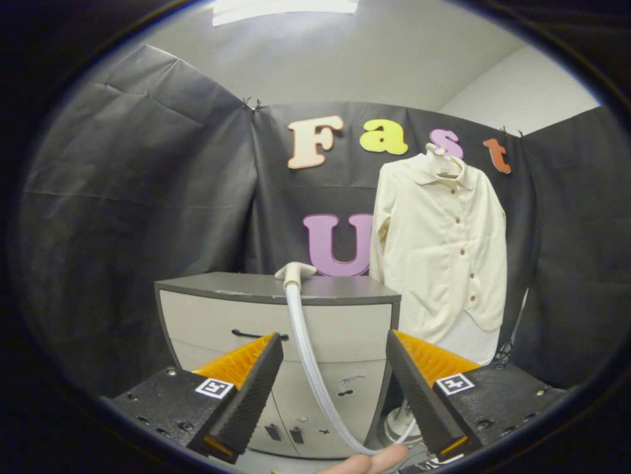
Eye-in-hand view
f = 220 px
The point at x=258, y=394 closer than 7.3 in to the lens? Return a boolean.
True
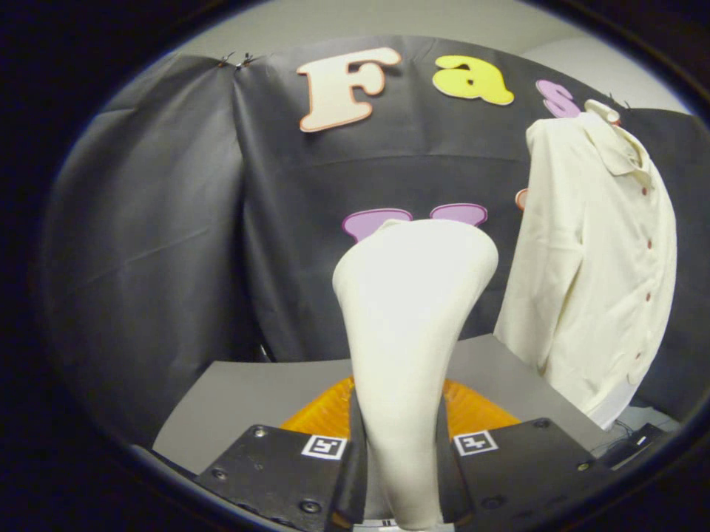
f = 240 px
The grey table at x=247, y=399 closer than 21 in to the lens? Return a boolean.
True
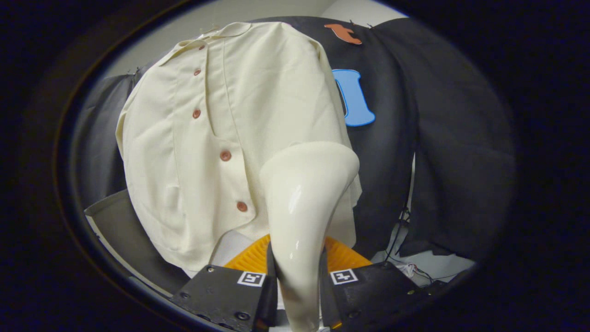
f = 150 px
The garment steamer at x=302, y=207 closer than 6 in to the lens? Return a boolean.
True
